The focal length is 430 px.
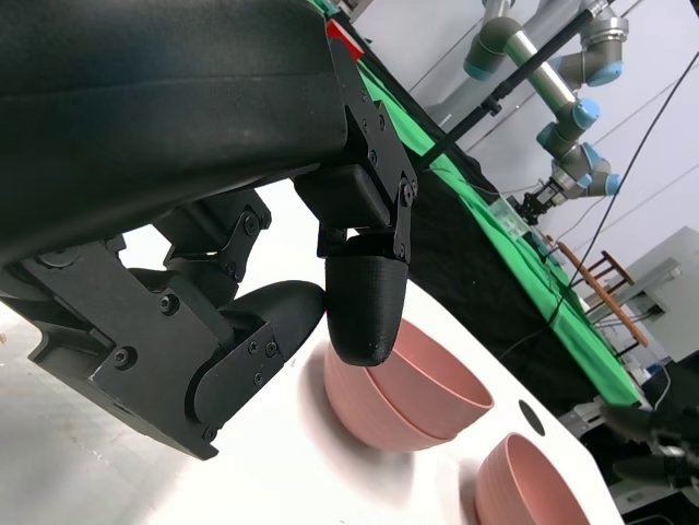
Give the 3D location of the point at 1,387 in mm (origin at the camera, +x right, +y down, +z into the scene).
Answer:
(-141, 50, 170)

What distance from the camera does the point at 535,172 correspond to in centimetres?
183.9

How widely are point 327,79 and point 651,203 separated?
2.405 meters

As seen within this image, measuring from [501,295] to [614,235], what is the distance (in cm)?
145.2

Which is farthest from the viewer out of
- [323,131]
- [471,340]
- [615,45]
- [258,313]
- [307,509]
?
[615,45]

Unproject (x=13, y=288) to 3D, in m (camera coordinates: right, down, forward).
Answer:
(-0.052, 0.004, 0.065)

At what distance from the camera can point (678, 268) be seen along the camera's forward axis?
1.484 m

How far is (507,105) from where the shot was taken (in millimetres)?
1753

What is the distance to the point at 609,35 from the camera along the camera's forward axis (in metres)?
1.515

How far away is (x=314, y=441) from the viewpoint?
0.278 meters

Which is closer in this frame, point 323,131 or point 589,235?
point 323,131

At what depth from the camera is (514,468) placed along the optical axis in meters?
0.402

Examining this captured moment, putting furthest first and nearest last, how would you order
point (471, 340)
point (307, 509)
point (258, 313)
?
point (471, 340) > point (307, 509) > point (258, 313)

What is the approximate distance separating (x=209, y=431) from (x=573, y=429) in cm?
126.8

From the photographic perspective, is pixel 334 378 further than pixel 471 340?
No

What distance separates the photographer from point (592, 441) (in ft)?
4.004

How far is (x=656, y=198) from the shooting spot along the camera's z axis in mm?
2014

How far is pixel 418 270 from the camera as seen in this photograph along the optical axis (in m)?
0.991

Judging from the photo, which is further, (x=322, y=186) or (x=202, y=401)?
(x=322, y=186)

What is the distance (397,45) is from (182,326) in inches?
74.81

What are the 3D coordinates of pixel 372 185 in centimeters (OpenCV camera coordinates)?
(0.5, -2.2, 12.3)

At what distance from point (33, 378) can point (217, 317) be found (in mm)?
139

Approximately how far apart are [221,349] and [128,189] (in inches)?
1.88
